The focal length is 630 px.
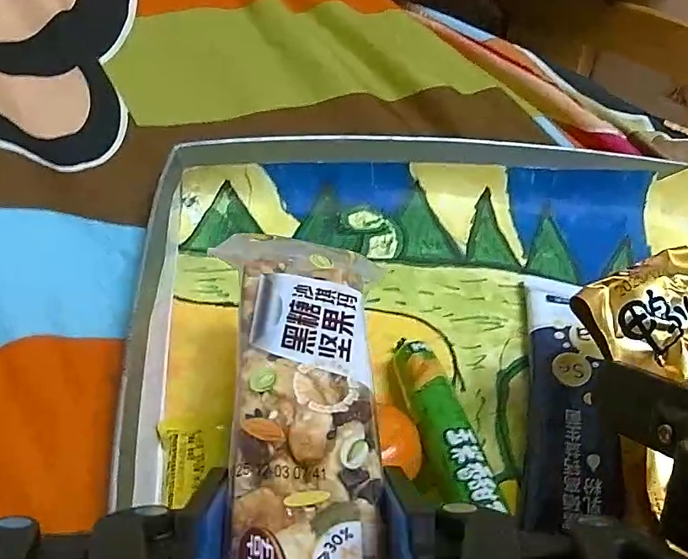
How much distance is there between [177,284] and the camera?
268 millimetres

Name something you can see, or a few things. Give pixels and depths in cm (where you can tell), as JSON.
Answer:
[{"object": "clear-wrapped nut bar", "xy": [305, 414]}, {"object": "shallow grey tray", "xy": [145, 330], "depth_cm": 21.9}, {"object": "orange sweet", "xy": [406, 448], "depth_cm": 19.6}, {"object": "green stick pack", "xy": [456, 439], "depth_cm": 19.1}, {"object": "dark blue packet", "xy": [562, 406], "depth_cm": 22.9}]

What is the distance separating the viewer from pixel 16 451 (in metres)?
0.183

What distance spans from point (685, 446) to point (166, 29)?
0.335 metres

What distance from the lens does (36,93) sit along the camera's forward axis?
0.280 meters

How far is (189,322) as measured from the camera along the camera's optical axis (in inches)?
9.97

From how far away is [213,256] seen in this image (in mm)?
284

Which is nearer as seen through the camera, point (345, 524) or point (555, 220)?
point (345, 524)

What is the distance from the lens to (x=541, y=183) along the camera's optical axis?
33.6 cm

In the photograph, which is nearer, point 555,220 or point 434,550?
point 434,550

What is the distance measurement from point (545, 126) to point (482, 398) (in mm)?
220

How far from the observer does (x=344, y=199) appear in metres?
0.320

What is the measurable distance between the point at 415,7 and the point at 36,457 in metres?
0.495

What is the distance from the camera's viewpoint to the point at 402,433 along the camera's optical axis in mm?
199

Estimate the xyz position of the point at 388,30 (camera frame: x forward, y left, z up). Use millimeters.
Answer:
(380, -30, 160)

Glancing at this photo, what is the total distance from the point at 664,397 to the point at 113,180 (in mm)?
247

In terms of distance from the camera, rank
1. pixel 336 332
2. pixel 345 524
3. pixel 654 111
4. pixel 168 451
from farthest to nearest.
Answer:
1. pixel 654 111
2. pixel 168 451
3. pixel 336 332
4. pixel 345 524

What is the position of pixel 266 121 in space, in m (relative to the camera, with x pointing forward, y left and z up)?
(0.332, 0.041, 0.086)
